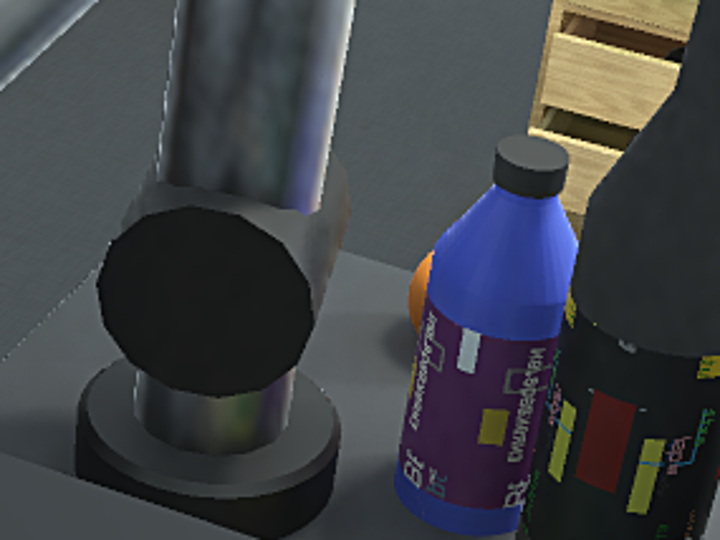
Pixel x=569, y=190 is farther from the camera than pixel x=655, y=135 by 152.5 cm.
The distance between the camera and the bottle at x=488, y=346 comes out to 86.3 cm.
The camera is separated from pixel x=443, y=346 by 87.5 cm.
Of pixel x=602, y=440 and pixel x=84, y=291, the camera is closer to pixel x=602, y=440.
From the lens, pixel x=476, y=251 is about 85.7 cm away.
Relative to the camera, pixel x=476, y=483 sits at a depth of 89.7 cm.
Between the bottle at x=488, y=346 and pixel x=602, y=440, the distance is 8.0 cm.
